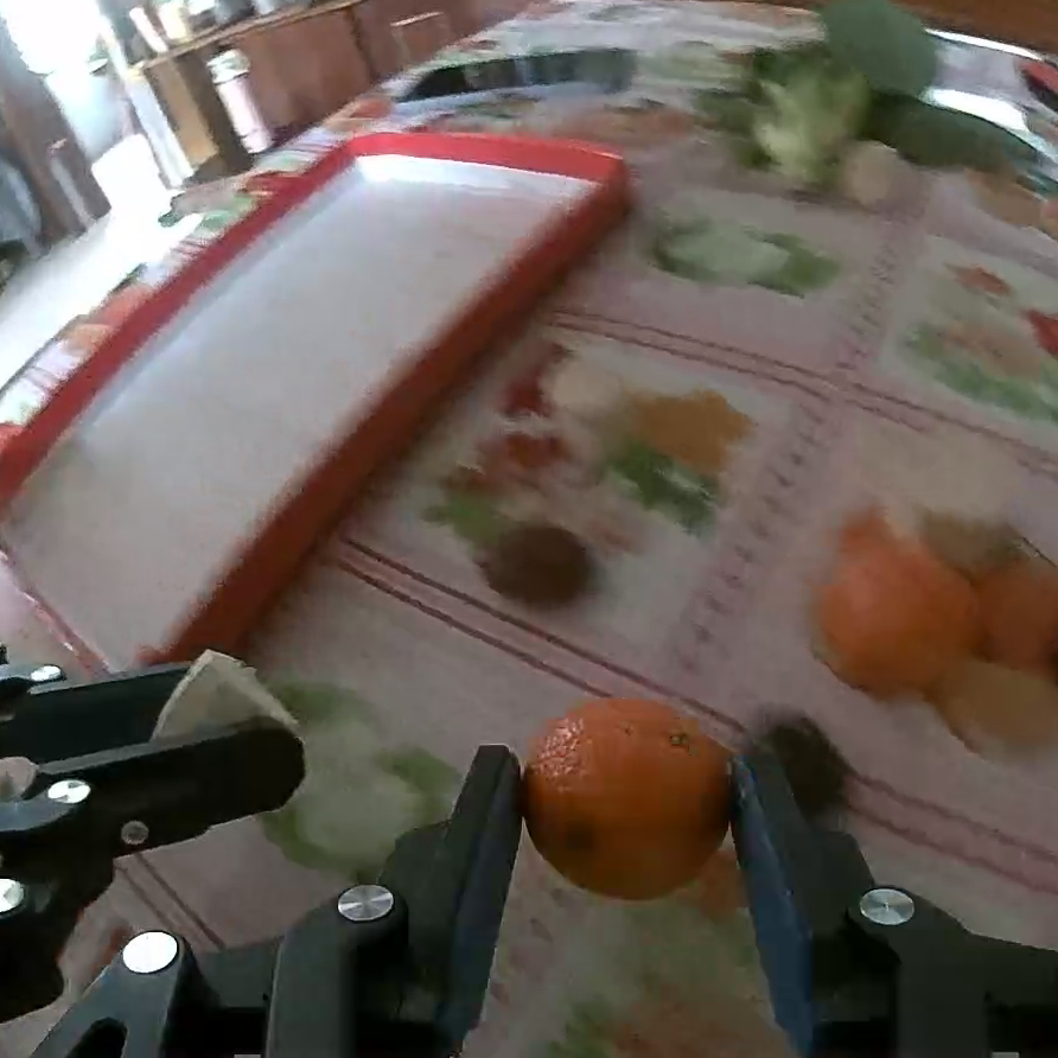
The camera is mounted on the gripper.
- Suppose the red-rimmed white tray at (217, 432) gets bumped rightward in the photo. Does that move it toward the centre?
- yes
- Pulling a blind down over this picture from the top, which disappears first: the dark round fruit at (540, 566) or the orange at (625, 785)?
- the dark round fruit
